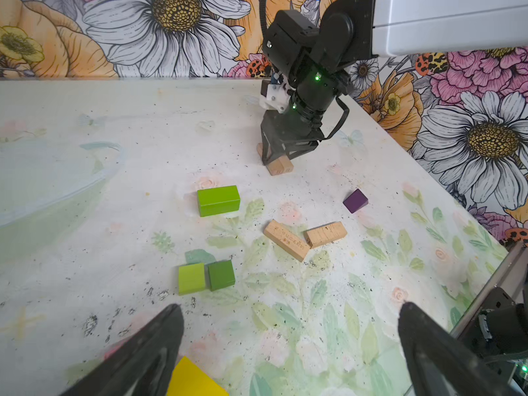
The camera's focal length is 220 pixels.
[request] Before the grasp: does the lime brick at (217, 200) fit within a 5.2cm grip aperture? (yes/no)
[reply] Yes.
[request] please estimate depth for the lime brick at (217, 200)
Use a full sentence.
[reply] In camera coordinates, the lime brick at (217, 200) has a depth of 33.9cm.
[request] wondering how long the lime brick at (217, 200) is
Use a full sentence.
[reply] Tip to tip, the lime brick at (217, 200) measures about 6.1cm.
